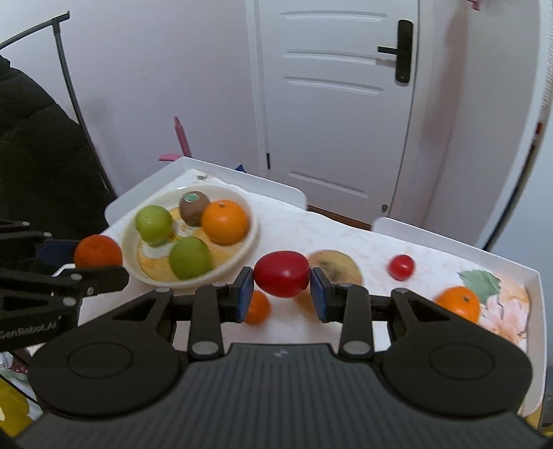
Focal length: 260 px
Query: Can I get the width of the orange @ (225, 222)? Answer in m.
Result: 0.063 meters
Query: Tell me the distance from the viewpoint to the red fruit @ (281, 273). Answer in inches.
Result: 5.3 inches
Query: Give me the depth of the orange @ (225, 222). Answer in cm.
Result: 31.4 centimeters
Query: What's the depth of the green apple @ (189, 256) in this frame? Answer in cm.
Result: 26.6 centimeters
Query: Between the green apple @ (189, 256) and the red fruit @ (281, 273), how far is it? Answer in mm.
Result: 166 millimeters
